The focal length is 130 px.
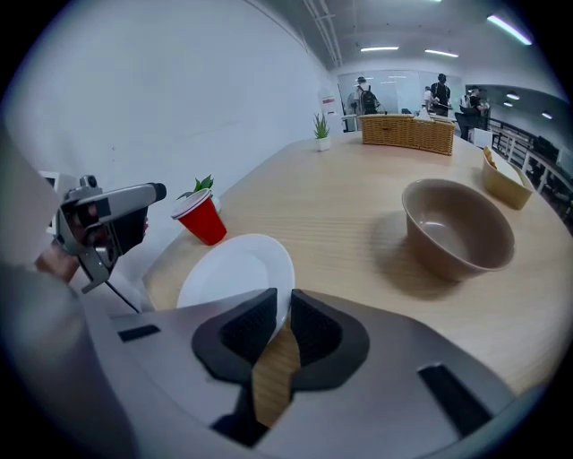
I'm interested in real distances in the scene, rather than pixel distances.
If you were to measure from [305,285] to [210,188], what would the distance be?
0.475 metres

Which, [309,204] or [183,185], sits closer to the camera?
[309,204]

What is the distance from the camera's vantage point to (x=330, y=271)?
12.6 centimetres

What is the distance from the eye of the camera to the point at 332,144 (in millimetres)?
503

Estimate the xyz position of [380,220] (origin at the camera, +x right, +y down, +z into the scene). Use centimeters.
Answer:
(11.9, -0.4, 15.0)

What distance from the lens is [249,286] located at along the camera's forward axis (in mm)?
140

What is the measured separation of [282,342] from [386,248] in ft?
0.433

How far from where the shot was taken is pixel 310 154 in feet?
1.533

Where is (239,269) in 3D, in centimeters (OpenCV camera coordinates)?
(-5.6, 5.4, 15.3)

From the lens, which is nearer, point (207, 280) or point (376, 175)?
point (207, 280)

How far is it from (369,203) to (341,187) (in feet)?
0.226

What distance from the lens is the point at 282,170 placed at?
16.04 inches

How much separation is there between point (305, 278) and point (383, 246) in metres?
0.089

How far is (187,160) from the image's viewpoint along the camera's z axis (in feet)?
1.170

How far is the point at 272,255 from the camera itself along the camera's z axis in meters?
0.148

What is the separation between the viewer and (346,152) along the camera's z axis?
37.7 cm

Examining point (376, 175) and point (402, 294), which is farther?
point (376, 175)

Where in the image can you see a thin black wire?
(123, 297)
